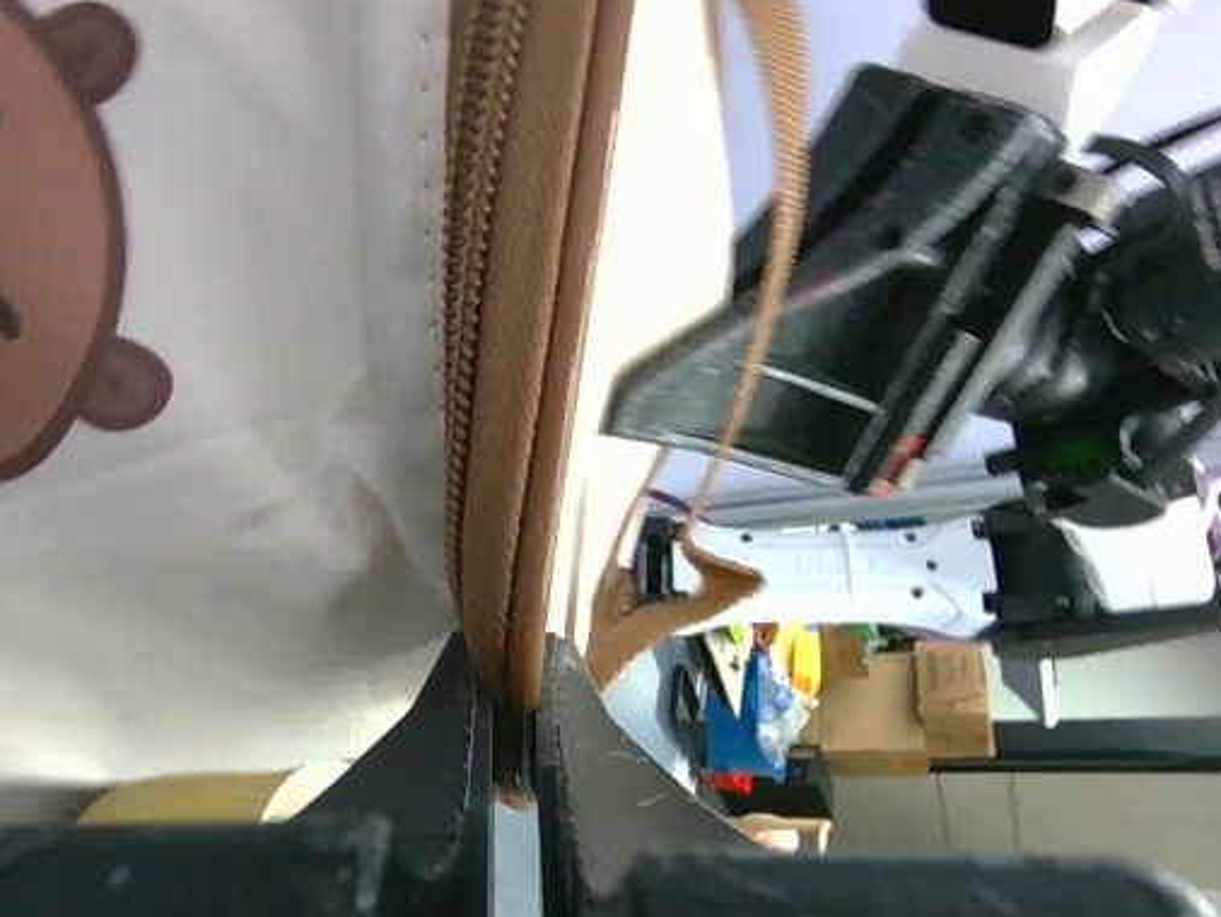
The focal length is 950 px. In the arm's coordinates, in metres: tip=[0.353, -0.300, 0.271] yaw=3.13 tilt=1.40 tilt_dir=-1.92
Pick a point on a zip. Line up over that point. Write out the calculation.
Zip: pixel (498, 319)
Going straight down, the gripper lands: left of the picture
Gap right in the picture ≈ -0.043 m, after correcting for the viewing angle (in raw pixels, the point is right of the landing spot)
Gap up in the picture ≈ 0.031 m
Picture right, in the arm's axes = (cos(yaw), sin(yaw)) = (cos(3.13), sin(3.13)) = (-1.000, 0.012)
Picture up, in the arm's axes = (-sin(yaw), cos(yaw)) = (-0.012, -1.000)
Move = gap right * picture right + gap up * picture up = -0.043 * (-1.000, 0.012) + 0.031 * (-0.012, -1.000) = (0.043, -0.032) m
Goal = tip + move = (0.353, -0.300) + (0.043, -0.032) = (0.396, -0.332) m
Length of the move = sqrt(0.043^2 + (-0.032)^2) = 0.054 m
Lined up before moving (within 0.02 m)? 0.054 >= 0.02, so no
